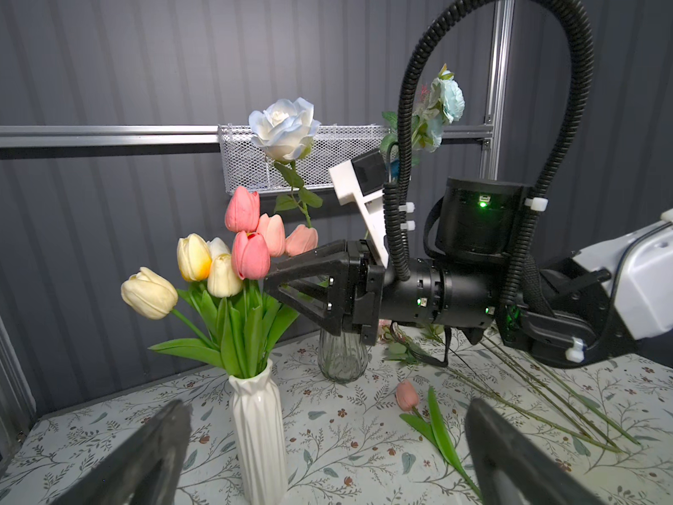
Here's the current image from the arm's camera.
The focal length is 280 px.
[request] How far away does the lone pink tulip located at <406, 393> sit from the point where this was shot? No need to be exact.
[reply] It's 48cm away.
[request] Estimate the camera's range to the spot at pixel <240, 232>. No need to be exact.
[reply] About 28cm.
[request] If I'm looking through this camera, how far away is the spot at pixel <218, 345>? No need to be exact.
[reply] Maybe 30cm.
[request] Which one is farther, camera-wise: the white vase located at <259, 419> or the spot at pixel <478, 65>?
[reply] It would be the spot at pixel <478, 65>.
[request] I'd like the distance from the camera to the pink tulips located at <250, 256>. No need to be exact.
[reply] Approximately 27cm.
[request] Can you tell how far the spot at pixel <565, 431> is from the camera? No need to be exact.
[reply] About 45cm from the camera.
